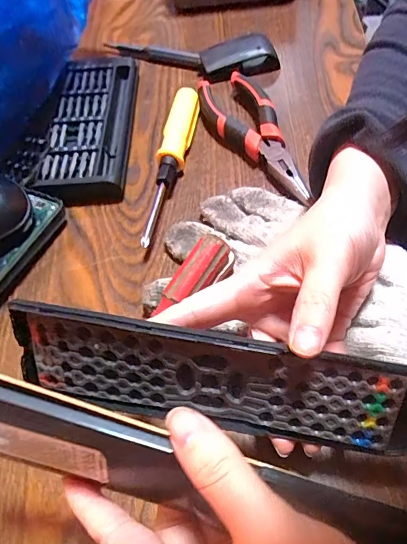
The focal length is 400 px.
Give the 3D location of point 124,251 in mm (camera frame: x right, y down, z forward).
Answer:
(-52, -11, 298)

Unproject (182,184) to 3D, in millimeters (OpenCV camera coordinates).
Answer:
(-14, -64, 331)

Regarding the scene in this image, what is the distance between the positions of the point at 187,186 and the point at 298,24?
0.797ft

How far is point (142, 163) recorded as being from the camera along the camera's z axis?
0.35 m

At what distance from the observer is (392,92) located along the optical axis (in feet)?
0.86

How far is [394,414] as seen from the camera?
15.8 centimetres

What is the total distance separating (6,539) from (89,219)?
0.21 meters

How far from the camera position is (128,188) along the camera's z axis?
0.33 meters

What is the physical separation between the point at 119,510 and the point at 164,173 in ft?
0.77

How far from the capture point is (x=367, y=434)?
0.17 metres

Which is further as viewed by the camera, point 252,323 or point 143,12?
point 143,12

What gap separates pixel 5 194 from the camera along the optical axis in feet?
0.99

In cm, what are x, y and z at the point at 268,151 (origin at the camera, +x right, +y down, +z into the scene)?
(5.2, -8.8, 31.9)

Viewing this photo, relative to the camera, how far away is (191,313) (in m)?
0.19

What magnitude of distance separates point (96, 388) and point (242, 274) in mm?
90

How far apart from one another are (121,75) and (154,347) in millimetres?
303

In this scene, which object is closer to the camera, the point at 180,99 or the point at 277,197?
the point at 277,197

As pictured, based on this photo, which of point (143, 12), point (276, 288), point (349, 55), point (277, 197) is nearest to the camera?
point (276, 288)

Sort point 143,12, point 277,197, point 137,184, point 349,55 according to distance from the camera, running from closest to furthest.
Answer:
point 277,197
point 137,184
point 349,55
point 143,12

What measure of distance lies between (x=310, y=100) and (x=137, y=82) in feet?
0.50

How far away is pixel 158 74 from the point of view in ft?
1.36

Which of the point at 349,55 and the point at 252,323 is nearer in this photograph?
the point at 252,323

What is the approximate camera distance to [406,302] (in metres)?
0.23
